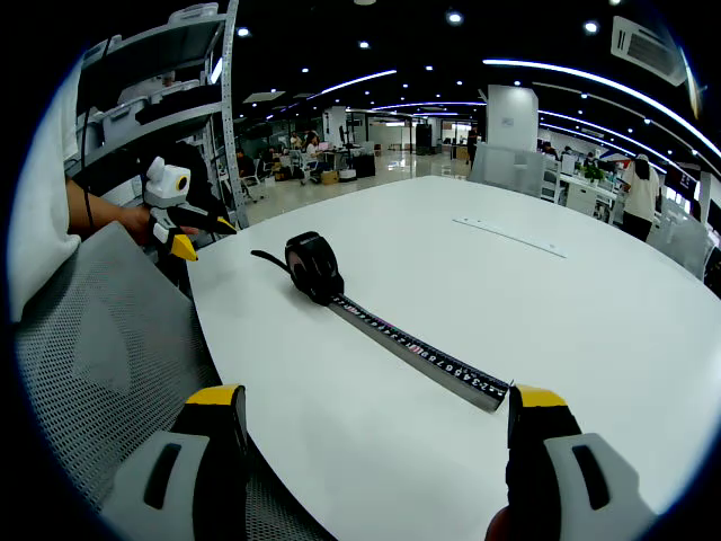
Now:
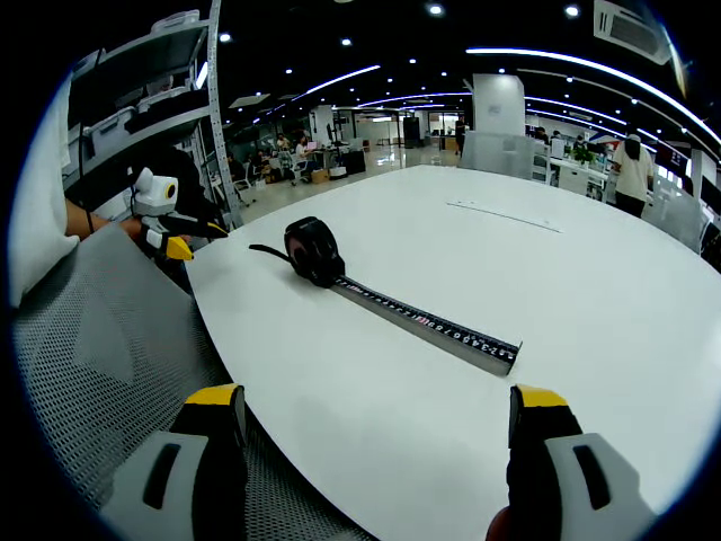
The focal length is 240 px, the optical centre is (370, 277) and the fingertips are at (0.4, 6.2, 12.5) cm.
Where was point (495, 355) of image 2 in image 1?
[485, 391]
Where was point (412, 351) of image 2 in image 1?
[404, 379]
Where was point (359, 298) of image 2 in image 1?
[356, 319]
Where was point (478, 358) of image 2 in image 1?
[468, 393]
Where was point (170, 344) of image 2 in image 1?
[167, 351]
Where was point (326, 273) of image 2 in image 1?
[324, 291]
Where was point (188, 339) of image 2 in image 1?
[185, 347]
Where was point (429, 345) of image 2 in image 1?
[422, 375]
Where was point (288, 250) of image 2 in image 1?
[288, 264]
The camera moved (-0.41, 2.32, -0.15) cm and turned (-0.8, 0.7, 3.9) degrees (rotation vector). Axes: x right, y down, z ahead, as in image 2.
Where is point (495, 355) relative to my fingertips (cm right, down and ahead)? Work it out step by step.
Match in image 1: (485, 391)
Lens distortion: too large to triangulate
Depth ≈ 18.2 cm
Right of the camera ≈ 11.0 cm
Down from the camera ≈ 6.9 cm
Offset = (right, down, depth) - fingertips = (11.0, 6.9, 18.2) - (0.4, 6.2, 12.5) = (10.6, 0.7, 5.7) cm
Between the fingers? no
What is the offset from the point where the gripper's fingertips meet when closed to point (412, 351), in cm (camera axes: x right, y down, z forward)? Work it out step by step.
Match in image 1: (404, 379)
Lens distortion: too large to triangulate
Depth ≈ 22.3 cm
Right of the camera ≈ 4.1 cm
Down from the camera ≈ 7.2 cm
Offset = (right, down, depth) - fingertips = (4.1, 7.2, 22.3) - (0.4, 6.2, 12.5) = (3.7, 1.0, 9.8) cm
Between the fingers? no
